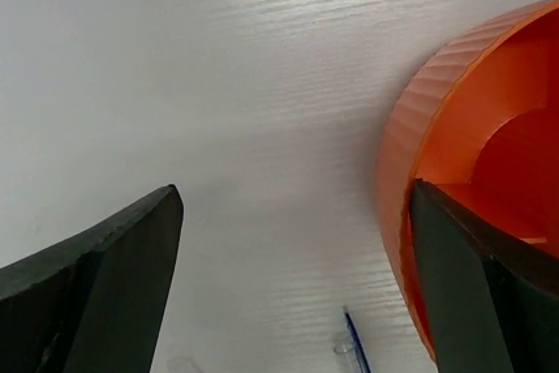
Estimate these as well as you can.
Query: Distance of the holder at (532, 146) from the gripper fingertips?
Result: Looks like 9.1 cm.
